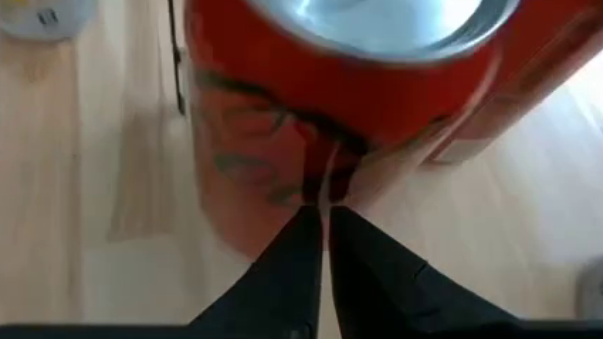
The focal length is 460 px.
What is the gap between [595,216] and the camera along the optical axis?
234mm

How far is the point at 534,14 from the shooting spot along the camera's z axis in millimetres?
119

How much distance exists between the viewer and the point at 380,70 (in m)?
0.078

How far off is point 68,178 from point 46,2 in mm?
88

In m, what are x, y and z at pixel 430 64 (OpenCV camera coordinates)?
(0.022, -0.018, 0.080)

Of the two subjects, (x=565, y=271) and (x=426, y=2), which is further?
(x=565, y=271)

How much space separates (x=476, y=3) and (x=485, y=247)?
0.162m

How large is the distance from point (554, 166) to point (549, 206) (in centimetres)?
2.4

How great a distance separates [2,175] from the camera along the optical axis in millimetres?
215

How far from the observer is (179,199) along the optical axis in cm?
22.6

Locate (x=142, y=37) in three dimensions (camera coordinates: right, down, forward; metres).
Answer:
(-0.092, -0.076, 0.261)

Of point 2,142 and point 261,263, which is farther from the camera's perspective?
point 2,142

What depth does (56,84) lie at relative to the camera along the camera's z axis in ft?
0.784

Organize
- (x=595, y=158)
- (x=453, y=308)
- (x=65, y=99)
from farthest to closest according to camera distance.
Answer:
(x=595, y=158), (x=65, y=99), (x=453, y=308)

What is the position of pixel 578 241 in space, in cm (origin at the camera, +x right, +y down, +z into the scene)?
(12.9, 3.4, 21.9)

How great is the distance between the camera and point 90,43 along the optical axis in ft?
0.831

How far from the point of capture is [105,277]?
20.5cm

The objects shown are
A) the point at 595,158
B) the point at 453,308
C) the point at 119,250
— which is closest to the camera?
the point at 453,308

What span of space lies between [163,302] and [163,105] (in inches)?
4.04

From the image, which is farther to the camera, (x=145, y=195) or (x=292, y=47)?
(x=145, y=195)

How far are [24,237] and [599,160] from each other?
12.33 inches

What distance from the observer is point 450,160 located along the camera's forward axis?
0.197 m

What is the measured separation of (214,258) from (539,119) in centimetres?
18.5
